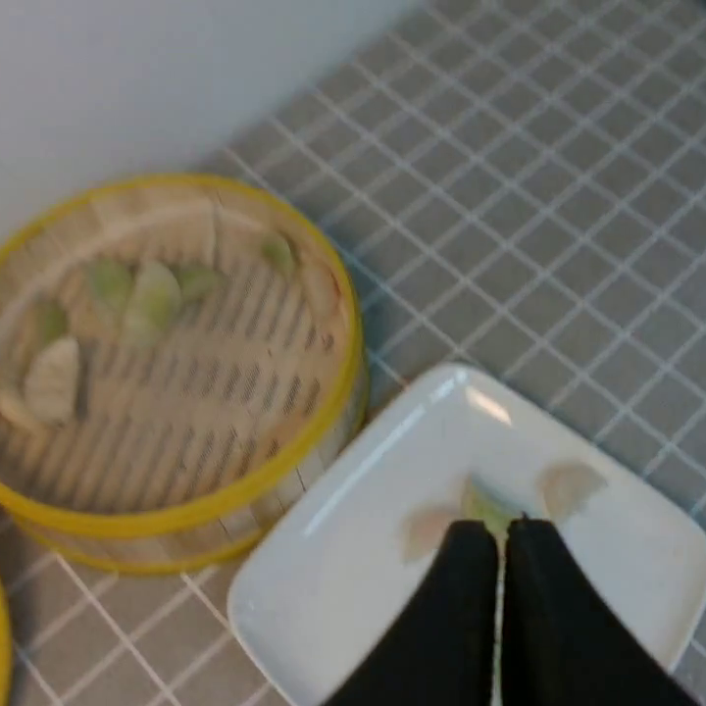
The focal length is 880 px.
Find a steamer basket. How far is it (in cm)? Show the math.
Location: (146, 509)
Edges: (15, 519), (295, 210)
Apparent size = √((295 - 15)² + (519 - 210)²) = 417 px
Actual size ≈ 26.5 cm
Distance from the camera = focal length × actual size / apparent size = 880 × 26.5 / 417 = 55.9 cm
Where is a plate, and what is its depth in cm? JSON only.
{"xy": [323, 589], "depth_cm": 54.6}
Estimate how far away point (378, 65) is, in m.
0.80
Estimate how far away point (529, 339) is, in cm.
65.2
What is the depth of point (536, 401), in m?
0.62
